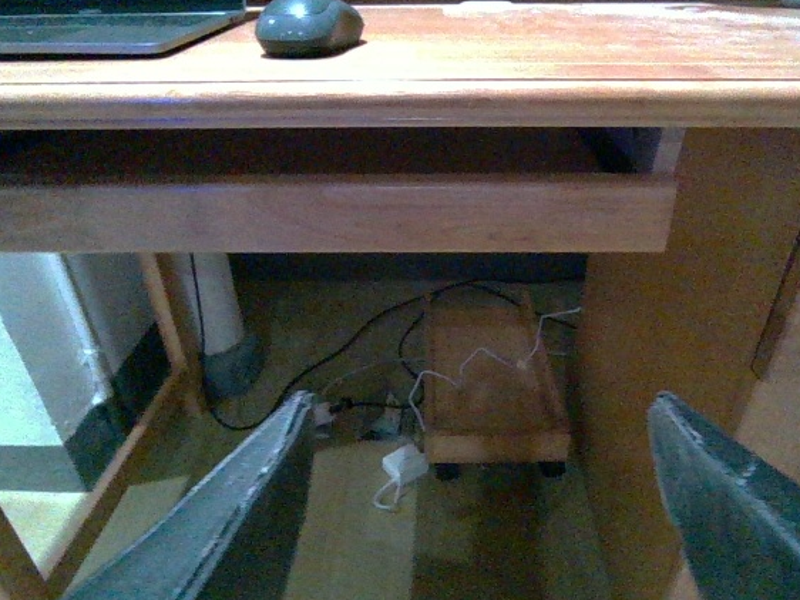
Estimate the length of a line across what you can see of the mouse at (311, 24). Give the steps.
Physical size ≈ 7.8 cm
Edge pixels: (255, 24), (363, 24)
Size in the image = 363 - 255 = 108 px
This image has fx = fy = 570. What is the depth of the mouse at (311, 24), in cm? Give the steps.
Distance = focal length · physical size / size in the image = 570 · 7.8 / 108 = 41.2 cm
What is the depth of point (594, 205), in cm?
34.9
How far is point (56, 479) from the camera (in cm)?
90.2
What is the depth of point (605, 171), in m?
0.357
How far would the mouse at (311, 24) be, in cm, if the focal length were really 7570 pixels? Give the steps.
Distance = focal length · physical size / size in the image = 7570 · 7.8 / 108 = 546.7 cm
